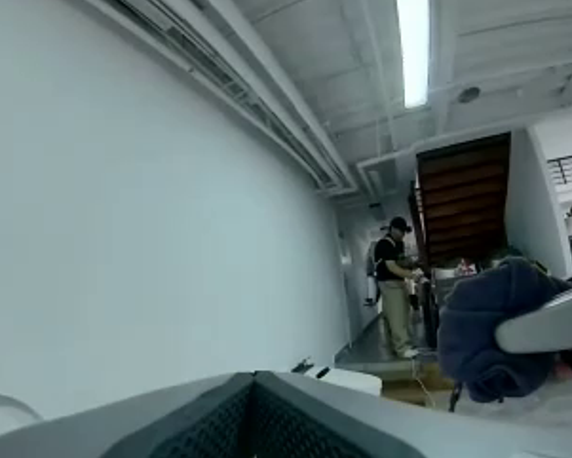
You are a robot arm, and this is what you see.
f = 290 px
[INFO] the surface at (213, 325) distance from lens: 142.6 cm
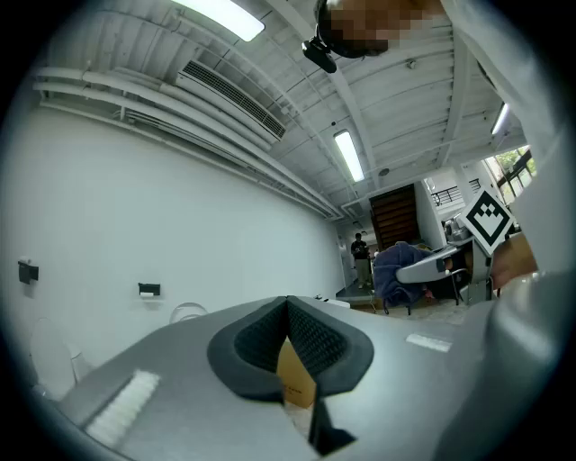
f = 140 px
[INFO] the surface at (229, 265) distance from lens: 136.4 cm
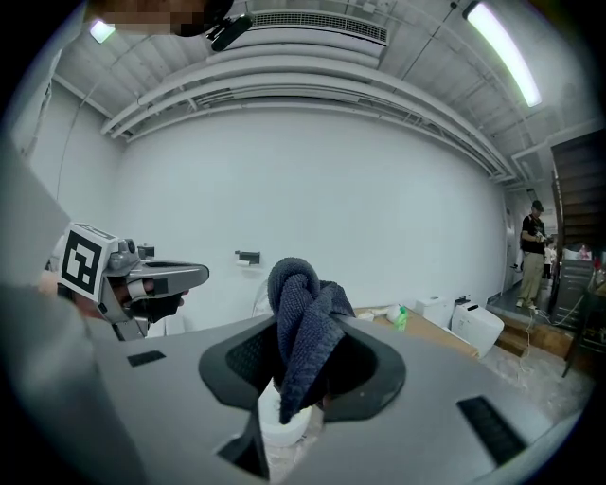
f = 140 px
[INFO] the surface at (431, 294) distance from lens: 117.4 cm
